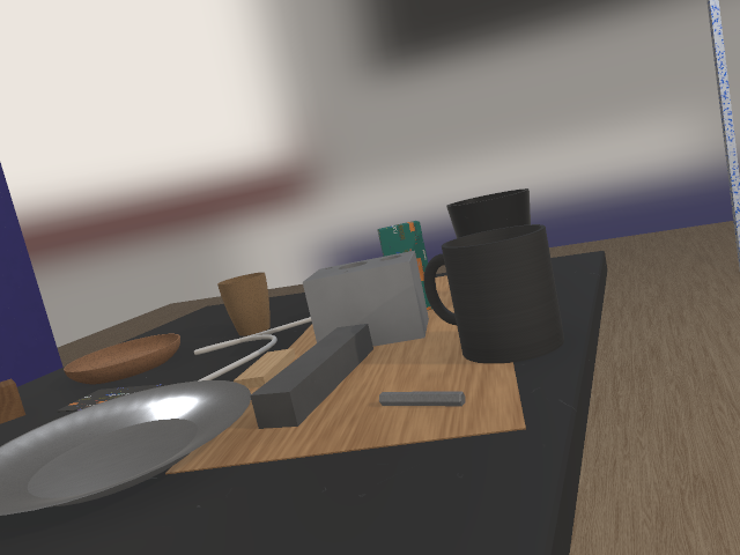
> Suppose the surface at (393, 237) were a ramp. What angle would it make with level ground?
About 90°.
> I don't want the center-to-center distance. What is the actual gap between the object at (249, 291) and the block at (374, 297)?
About 12.8 centimeters.
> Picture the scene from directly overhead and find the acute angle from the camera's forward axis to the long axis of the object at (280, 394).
About 21°.
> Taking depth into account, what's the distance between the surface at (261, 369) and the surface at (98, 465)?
About 16.2 centimeters.
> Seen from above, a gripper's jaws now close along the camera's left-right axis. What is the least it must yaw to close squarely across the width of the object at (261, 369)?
About 14°.
